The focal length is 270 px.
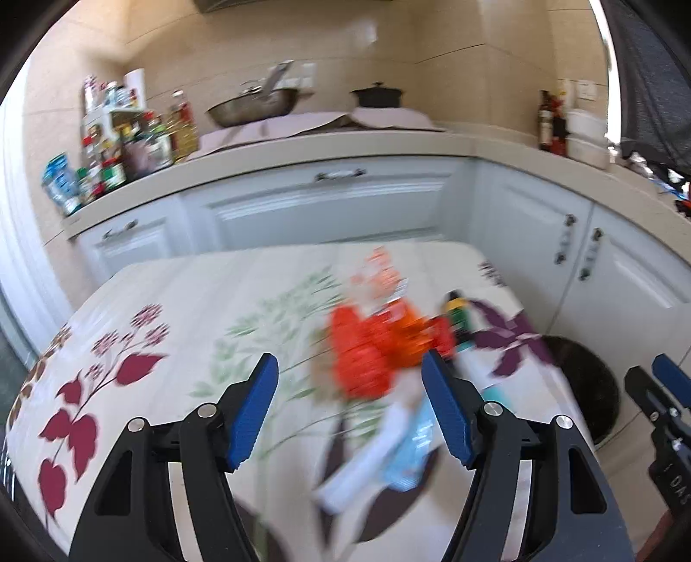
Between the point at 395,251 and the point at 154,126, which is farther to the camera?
the point at 154,126

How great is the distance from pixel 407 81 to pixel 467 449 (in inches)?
53.55

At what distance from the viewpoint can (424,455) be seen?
0.157 m

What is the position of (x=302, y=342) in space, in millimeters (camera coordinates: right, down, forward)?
(-47, 52, 261)

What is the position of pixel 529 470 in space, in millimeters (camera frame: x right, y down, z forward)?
(133, 133, 127)

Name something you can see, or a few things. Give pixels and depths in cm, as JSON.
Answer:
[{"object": "orange-red crumpled wrapper", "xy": [367, 350], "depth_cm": 19.7}, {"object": "pot", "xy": [376, 95], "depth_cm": 71.8}, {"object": "wok", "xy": [255, 106], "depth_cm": 59.1}, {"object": "floral tablecloth", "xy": [182, 303], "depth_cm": 32.9}, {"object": "beige countertop", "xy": [302, 147], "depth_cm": 52.7}, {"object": "green-and-yellow tube", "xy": [459, 314], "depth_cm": 24.7}]

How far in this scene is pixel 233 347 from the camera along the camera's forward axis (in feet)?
0.839

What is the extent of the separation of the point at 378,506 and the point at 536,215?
659mm

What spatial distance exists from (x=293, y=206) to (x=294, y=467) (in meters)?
0.575

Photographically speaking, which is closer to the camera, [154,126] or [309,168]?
[309,168]

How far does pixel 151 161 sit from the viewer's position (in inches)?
20.99

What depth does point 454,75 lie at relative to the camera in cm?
69.9

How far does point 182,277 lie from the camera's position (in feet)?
1.294

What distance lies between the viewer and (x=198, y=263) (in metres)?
0.433

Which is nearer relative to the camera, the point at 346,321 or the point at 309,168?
the point at 346,321

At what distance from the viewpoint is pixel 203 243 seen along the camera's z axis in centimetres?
60.3

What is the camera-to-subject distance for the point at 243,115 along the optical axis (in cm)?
61.2

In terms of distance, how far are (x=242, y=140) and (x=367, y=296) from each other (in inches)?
22.82
